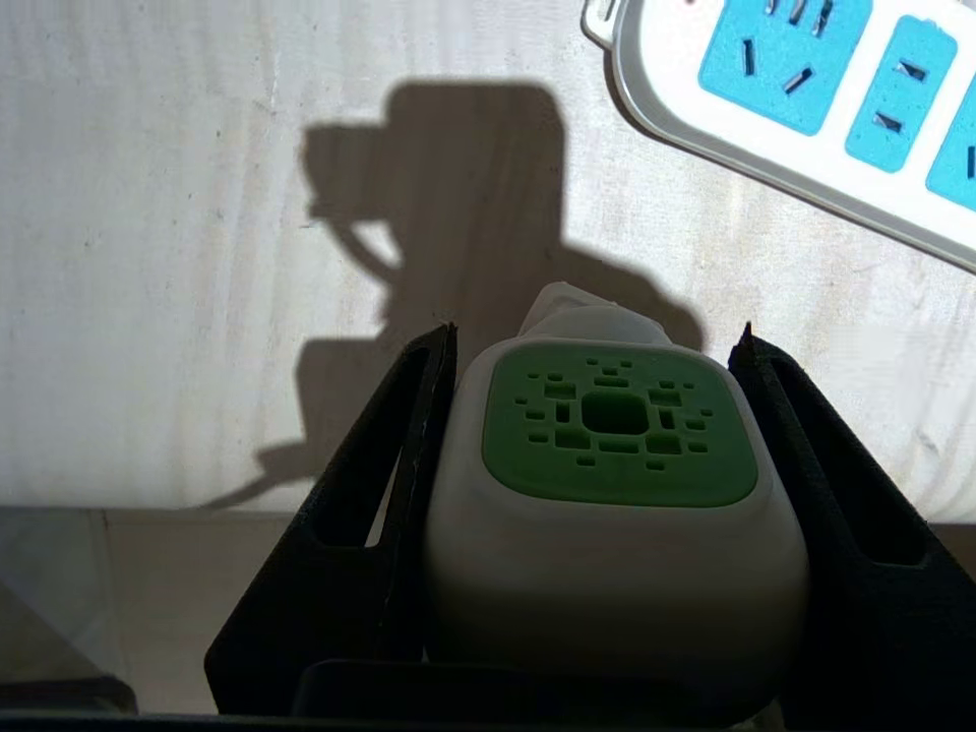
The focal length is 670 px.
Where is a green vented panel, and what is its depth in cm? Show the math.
Position in the image: (612, 478)
Edges: (485, 417), (744, 431)
Span in pixels = √((744 - 485)² + (431 - 417)²) = 259 px
Real span ≈ 3.4 cm
Depth = focal length · real span / span in pixels = 670 · 3.4 / 259 = 8.8 cm
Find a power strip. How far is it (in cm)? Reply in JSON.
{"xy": [903, 141], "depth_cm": 16.8}
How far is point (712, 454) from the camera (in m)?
0.084
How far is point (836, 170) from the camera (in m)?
0.170
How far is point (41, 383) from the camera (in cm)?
19.0
